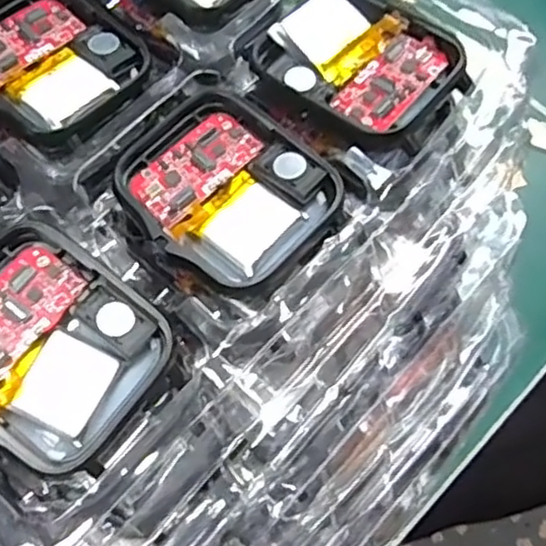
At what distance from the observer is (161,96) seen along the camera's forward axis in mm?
154

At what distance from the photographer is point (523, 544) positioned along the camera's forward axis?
0.962 m

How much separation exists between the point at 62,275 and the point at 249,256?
0.039 m

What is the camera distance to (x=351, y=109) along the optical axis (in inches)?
6.05

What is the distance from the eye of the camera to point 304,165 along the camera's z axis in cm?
14.5

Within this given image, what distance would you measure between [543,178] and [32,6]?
232 millimetres

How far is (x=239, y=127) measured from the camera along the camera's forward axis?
0.151 meters

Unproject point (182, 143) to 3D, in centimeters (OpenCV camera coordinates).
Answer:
(-2.1, -2.9, 14.8)

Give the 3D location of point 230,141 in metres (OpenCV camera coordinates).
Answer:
(-0.010, -0.030, 0.150)

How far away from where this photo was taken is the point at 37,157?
0.468 feet

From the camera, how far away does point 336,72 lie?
0.159 meters

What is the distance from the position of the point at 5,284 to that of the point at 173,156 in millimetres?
46

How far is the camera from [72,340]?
5.02 inches

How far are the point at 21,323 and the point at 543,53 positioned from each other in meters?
0.311

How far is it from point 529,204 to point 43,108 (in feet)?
0.735

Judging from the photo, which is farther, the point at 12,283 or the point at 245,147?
the point at 245,147

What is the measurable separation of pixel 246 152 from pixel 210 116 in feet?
0.041

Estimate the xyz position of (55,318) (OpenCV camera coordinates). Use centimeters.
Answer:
(-4.3, 0.9, 12.8)

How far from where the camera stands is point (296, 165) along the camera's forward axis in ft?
0.477
